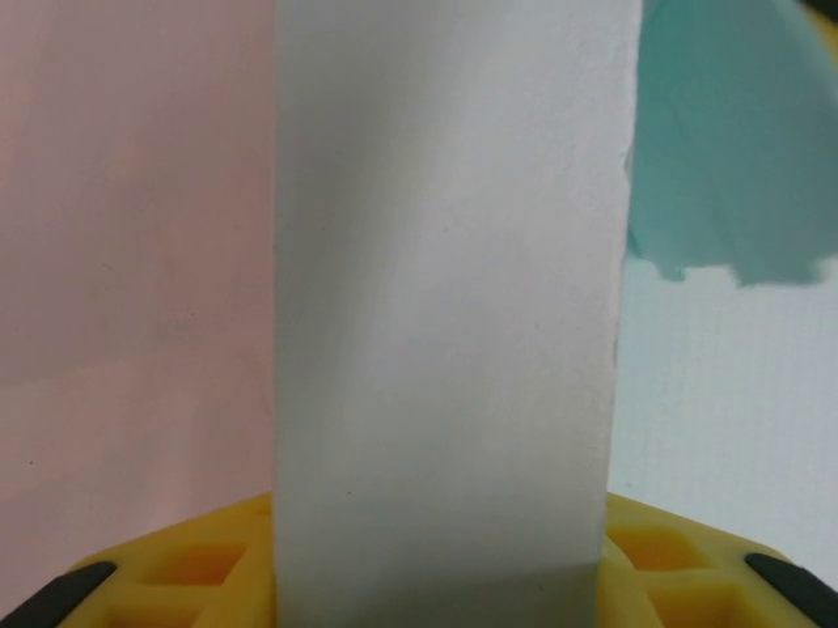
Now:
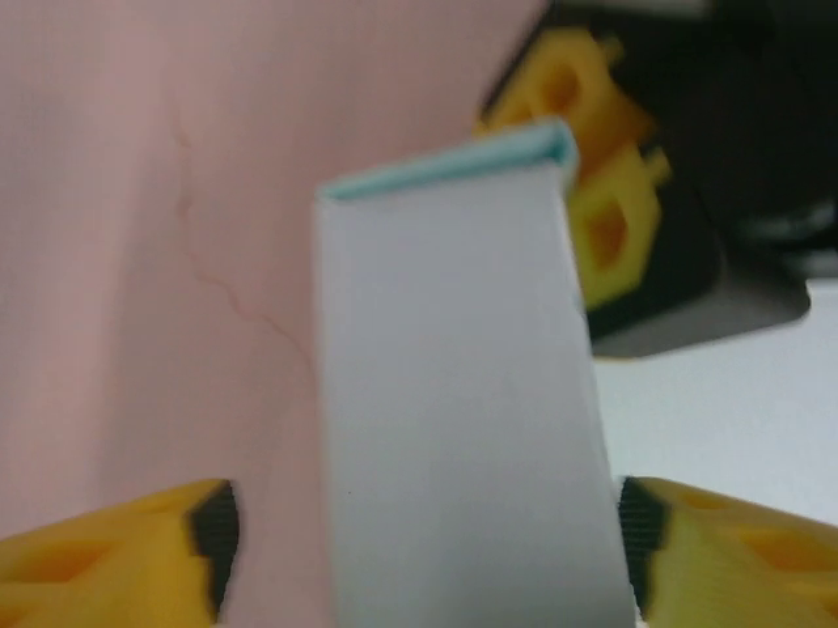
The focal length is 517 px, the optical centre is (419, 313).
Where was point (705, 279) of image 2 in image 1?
moved
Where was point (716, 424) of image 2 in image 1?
out of view
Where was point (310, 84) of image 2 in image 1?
out of view
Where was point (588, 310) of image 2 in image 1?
moved
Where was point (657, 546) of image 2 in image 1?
on the gripper
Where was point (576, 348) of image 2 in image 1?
moved
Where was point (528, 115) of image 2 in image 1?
out of view
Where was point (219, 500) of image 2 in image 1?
on the gripper
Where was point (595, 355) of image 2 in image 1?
moved
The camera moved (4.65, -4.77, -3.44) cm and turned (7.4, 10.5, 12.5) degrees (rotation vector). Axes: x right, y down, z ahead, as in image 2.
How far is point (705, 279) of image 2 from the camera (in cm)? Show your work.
Same point in image 1: it moved, so can't triangulate
Depth by eye ≈ 6.9 cm
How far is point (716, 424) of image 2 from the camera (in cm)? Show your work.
Same point in image 1: out of view, so can't triangulate
Depth by eye ≈ 18.7 cm
